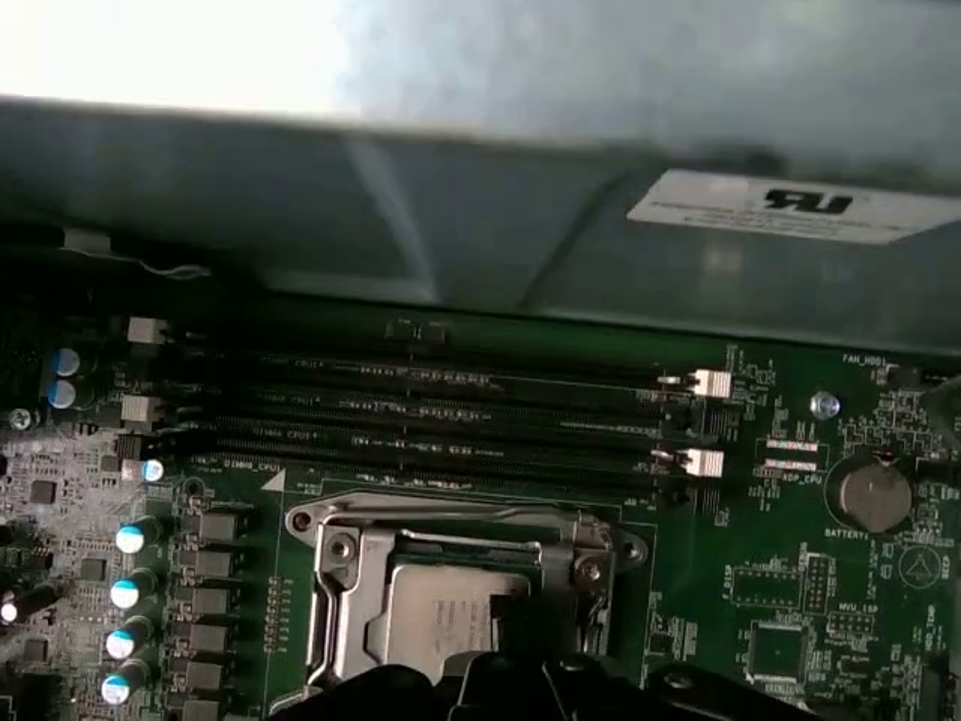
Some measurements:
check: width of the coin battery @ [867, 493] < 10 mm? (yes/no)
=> No
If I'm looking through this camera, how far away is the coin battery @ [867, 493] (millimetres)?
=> 164 mm
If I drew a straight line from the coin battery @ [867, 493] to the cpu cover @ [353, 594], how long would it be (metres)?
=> 0.15 m
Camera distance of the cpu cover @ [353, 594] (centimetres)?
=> 16 cm
